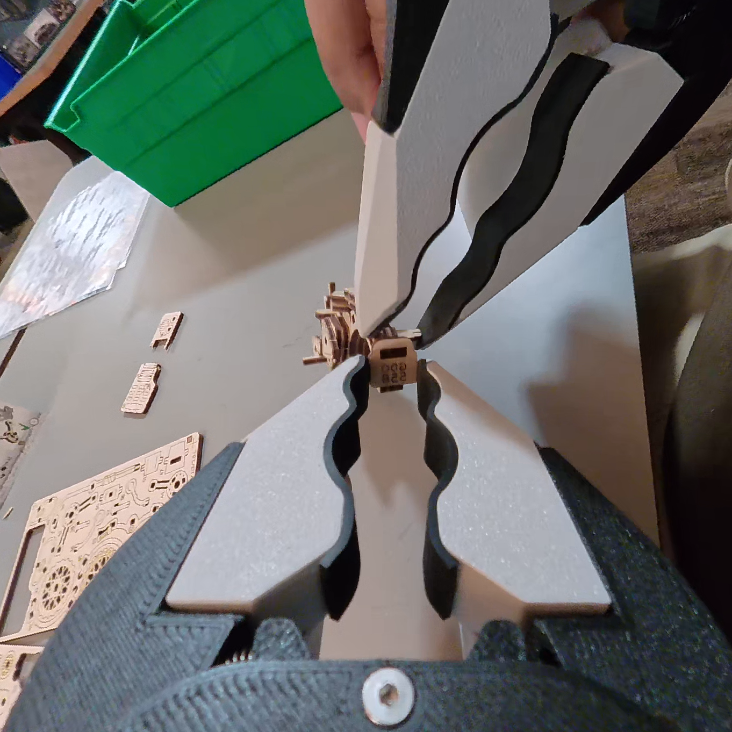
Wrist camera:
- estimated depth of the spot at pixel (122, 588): 2.6 in
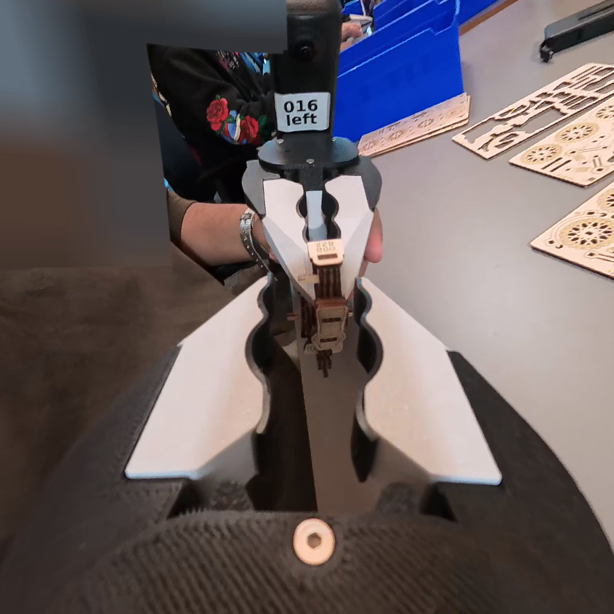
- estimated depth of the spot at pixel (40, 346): 7.9 in
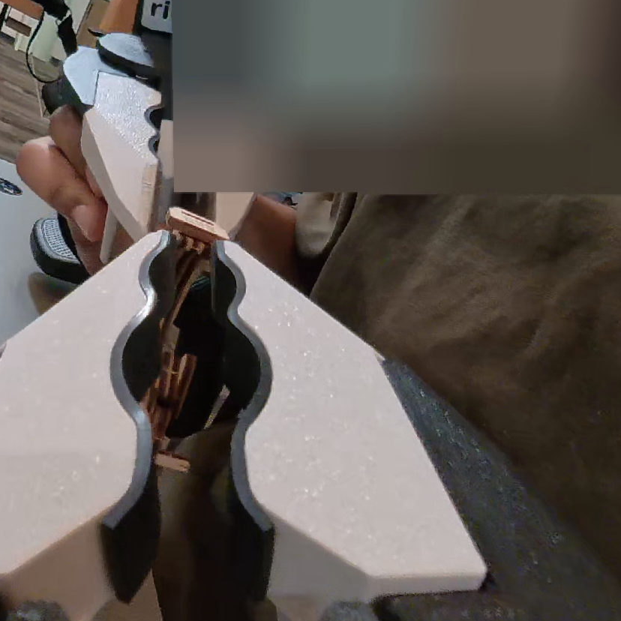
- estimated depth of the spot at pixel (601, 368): 8.7 in
